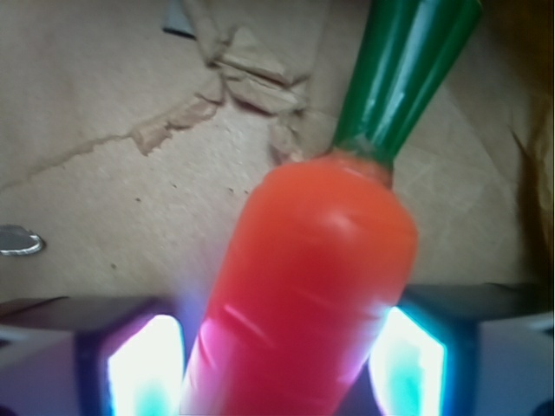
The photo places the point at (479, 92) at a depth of 7.1 cm.
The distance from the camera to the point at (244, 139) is 6.9 cm.
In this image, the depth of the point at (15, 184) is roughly 6.1 cm.
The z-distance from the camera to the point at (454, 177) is 7.2 cm.
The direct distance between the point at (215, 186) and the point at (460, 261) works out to 6.5 cm.
